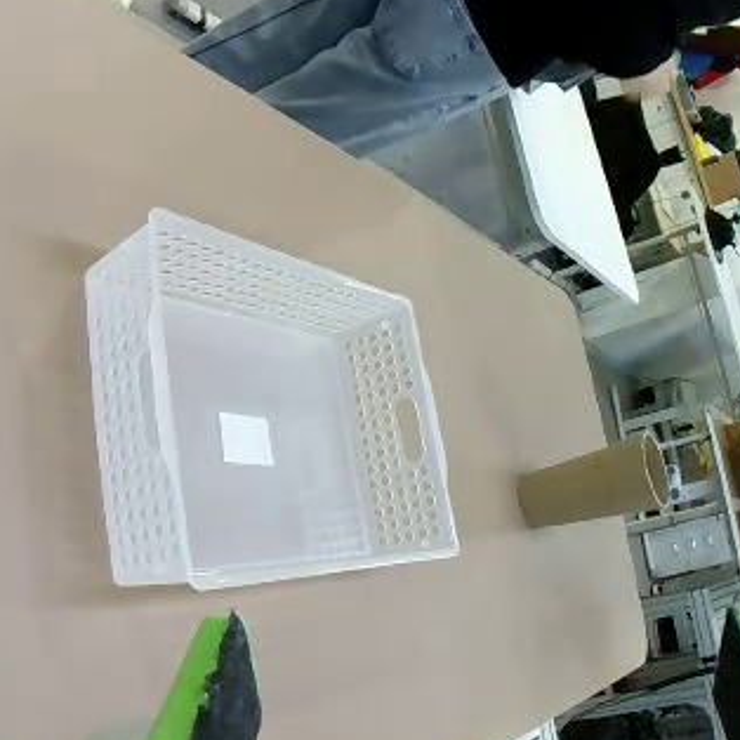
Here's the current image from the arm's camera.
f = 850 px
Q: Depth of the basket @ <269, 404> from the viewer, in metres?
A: 0.617 metres
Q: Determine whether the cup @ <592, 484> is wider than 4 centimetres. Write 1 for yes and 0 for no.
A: 1
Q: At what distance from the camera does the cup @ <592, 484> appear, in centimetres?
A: 93.8 centimetres
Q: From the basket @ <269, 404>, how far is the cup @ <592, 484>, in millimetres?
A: 441 millimetres
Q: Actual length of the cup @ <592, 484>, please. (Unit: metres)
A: 0.171 metres
